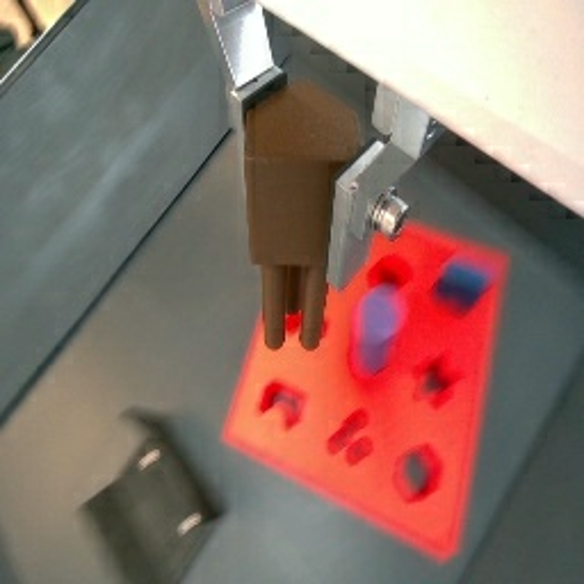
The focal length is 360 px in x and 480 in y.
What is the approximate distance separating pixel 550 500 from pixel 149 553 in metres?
0.41

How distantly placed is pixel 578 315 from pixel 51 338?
650 millimetres

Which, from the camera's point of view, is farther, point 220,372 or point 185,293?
point 185,293

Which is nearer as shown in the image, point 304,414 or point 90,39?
point 304,414

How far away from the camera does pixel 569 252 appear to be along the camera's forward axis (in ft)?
1.28

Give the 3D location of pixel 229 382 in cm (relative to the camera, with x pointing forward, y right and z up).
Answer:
(43.9, -6.9, -8.3)

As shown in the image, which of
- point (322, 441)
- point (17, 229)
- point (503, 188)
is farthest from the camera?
point (17, 229)

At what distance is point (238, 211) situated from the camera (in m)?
0.50

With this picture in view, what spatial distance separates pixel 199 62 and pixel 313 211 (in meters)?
0.46

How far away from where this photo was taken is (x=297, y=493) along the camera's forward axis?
0.39m

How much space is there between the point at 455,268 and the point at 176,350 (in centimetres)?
33.5

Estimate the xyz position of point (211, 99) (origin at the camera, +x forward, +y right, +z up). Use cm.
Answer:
(52.0, -10.9, 21.2)

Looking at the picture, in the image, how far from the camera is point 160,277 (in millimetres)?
494

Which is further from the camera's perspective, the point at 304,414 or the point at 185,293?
the point at 185,293

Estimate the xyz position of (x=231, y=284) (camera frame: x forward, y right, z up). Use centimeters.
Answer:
(47.3, -7.1, 0.8)

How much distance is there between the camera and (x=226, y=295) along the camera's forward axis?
0.47m

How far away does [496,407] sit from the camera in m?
0.38

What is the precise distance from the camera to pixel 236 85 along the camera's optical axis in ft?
0.43

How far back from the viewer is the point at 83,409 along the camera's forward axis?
18.22 inches

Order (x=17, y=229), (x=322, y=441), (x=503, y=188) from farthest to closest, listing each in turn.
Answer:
(x=17, y=229), (x=503, y=188), (x=322, y=441)

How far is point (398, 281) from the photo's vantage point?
15.54 inches

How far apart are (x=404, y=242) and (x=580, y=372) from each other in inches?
8.15

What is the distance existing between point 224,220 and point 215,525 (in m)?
0.29
